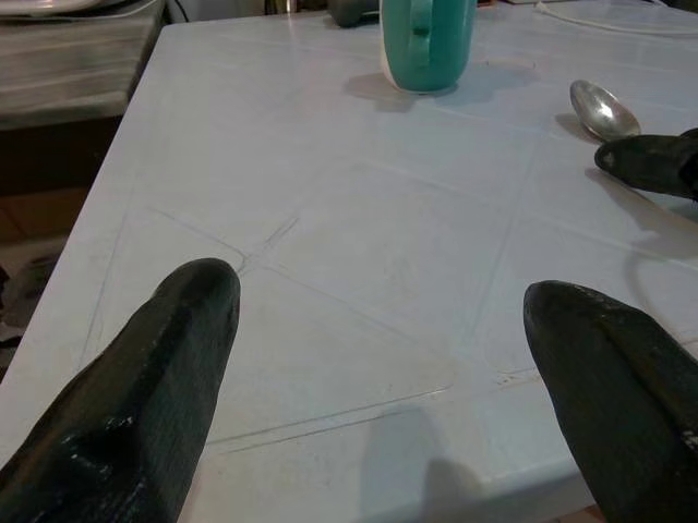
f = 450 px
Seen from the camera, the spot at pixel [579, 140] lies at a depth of 12.0 inches.
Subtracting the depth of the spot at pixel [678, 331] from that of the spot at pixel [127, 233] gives 2.5 inches.
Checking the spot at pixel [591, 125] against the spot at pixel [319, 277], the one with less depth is the spot at pixel [319, 277].
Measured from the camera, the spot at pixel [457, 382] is 6.2 inches away.
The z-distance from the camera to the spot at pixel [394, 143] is 12.2 inches.
